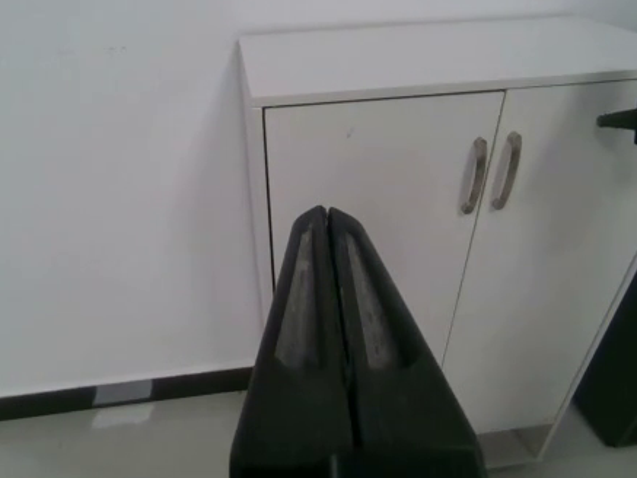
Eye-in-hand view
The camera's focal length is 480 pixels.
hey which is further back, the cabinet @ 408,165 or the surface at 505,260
the surface at 505,260

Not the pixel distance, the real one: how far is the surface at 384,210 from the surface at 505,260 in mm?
179 millimeters

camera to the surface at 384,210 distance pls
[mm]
504 millimeters

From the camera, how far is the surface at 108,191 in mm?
678 millimeters

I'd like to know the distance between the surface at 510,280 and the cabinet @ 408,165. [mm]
229 millimeters

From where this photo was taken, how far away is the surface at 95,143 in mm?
636 millimeters

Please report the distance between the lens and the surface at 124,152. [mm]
651 millimeters

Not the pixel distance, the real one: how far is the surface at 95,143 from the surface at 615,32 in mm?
674 millimeters

